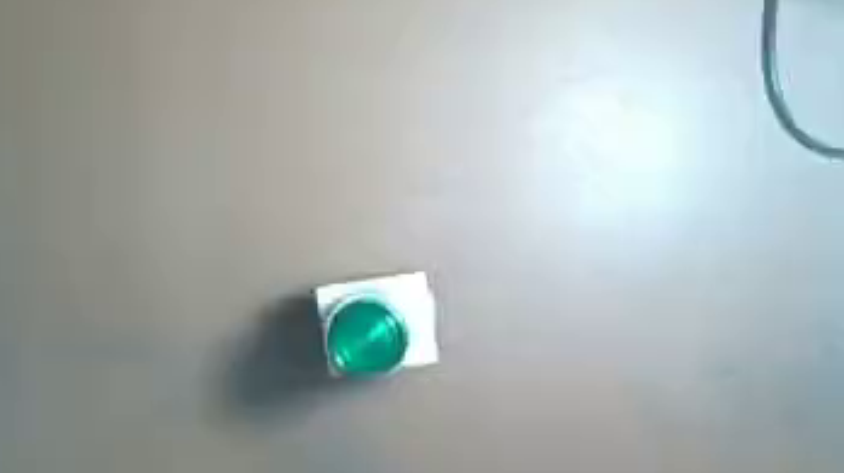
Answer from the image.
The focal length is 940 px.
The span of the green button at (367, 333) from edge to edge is 2.3 cm.
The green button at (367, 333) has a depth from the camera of 27.9 cm.
